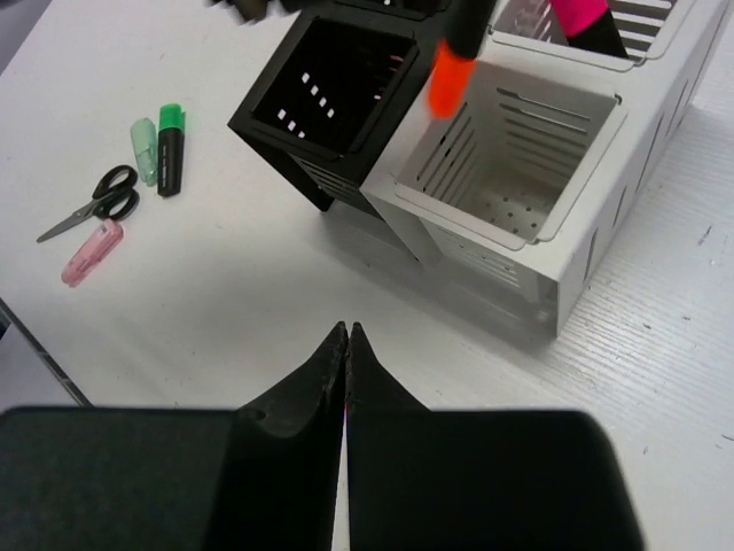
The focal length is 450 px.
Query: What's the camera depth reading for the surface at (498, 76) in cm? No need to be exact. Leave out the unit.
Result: 22
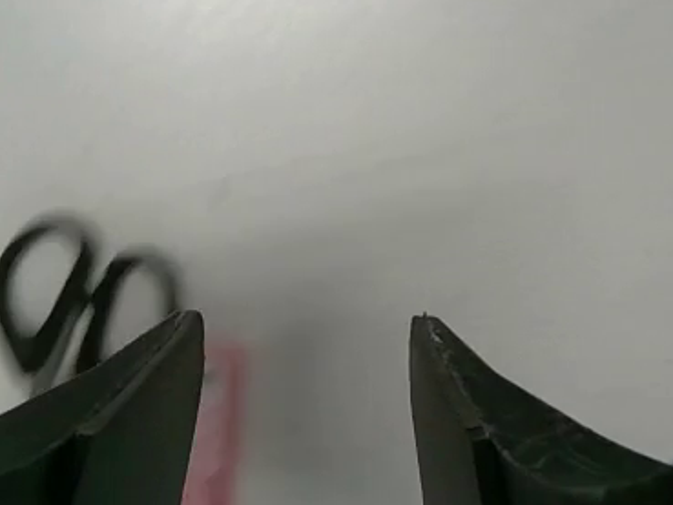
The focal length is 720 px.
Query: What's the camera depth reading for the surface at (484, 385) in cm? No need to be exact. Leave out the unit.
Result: 10
